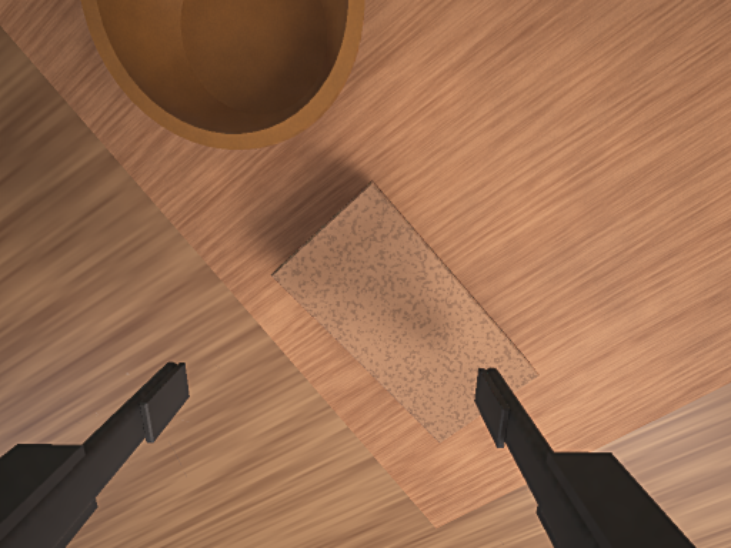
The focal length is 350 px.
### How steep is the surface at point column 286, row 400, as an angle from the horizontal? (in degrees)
0

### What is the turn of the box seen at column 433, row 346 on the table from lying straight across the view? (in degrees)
48

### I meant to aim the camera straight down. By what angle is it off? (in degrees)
16

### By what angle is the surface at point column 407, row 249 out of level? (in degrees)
0

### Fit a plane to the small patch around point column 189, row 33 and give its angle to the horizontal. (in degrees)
1

